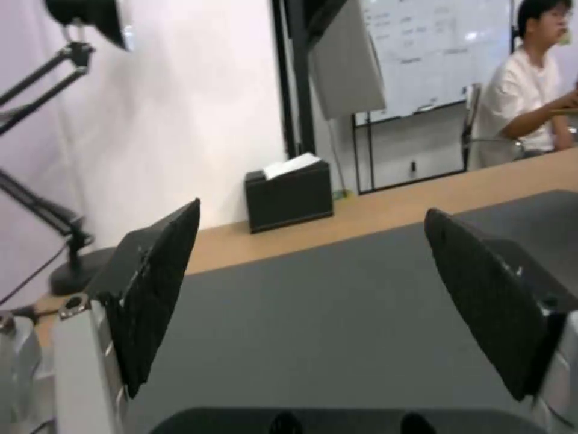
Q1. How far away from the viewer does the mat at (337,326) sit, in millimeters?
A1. approx. 351 mm

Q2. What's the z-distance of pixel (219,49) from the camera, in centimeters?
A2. approx. 73.2 cm

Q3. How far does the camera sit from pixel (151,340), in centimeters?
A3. approx. 9.2 cm

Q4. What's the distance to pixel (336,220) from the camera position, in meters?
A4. approx. 0.670 m

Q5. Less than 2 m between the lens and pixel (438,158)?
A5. nope

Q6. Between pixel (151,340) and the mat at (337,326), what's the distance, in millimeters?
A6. approx. 287 mm

